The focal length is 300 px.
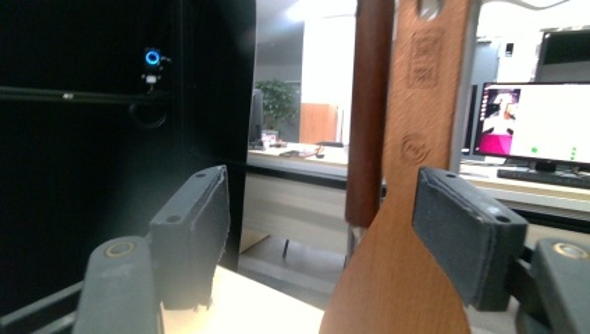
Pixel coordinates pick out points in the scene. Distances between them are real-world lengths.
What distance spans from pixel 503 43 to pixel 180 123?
415.4cm

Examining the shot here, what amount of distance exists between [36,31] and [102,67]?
23.8 centimetres

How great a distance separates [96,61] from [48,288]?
939 millimetres

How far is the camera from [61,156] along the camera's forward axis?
1.180m

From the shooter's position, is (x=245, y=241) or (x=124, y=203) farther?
(x=245, y=241)

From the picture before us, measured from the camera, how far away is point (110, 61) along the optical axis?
1310 millimetres

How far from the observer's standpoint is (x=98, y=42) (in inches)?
49.51

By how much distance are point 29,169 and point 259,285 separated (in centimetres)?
104.6

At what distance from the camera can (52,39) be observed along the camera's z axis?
1116 millimetres

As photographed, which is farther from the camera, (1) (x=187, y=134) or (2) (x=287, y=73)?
(2) (x=287, y=73)

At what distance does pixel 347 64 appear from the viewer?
15.892 feet

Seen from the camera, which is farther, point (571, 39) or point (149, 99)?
point (571, 39)

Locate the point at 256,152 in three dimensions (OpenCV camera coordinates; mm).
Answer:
(-217, -86, 1776)

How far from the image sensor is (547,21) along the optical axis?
3567 millimetres

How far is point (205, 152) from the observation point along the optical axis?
4.985 ft

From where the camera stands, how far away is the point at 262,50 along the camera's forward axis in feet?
17.995

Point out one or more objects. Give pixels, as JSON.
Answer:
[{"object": "darker wooden handle", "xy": [369, 105]}]

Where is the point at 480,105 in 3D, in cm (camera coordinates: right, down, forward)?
(90.9, -30.1, 145.9)
